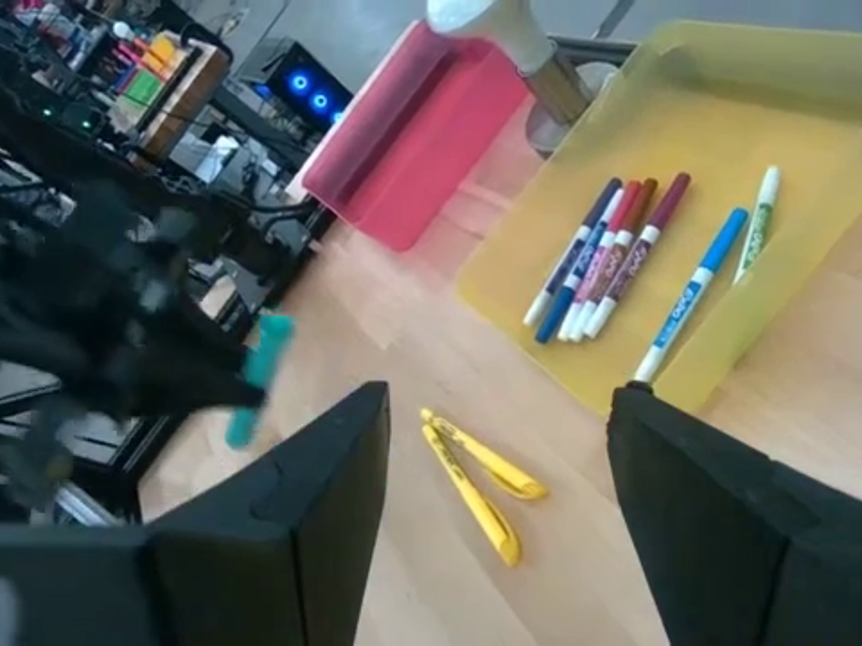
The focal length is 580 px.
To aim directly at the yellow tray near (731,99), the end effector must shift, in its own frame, up.
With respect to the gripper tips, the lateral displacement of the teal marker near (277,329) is 11 cm to the left.
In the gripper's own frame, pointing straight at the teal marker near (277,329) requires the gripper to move down.
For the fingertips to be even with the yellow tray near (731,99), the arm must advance 36 cm.
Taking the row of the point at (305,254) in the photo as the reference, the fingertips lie below it.
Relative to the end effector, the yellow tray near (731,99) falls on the right.
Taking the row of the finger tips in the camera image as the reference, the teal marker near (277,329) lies above it.
